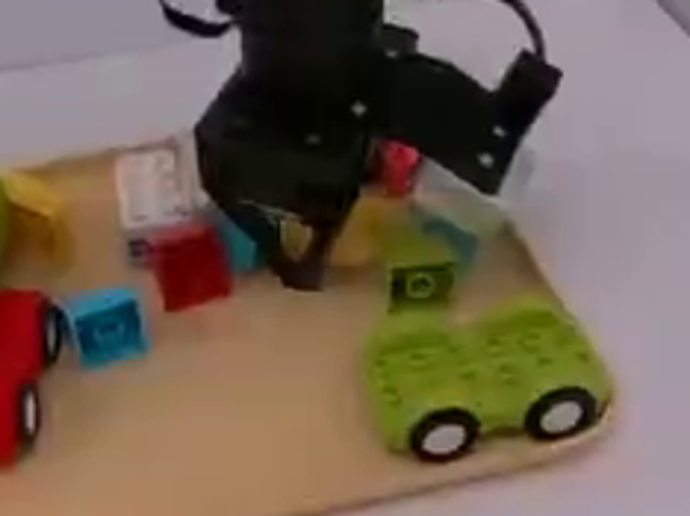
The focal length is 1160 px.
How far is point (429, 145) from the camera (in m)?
0.474
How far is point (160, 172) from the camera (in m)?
0.615
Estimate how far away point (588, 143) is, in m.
0.632
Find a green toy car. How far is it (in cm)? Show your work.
Pixel: (520, 370)
Edge pixels: (371, 397), (597, 354)
Size in the image = √((597 - 371)² + (397 - 354)²) = 230 px
Actual size ≈ 9.4 cm
Depth = focal length × actual size / size in the image = 1160 × 9.4 / 230 = 47.4 cm
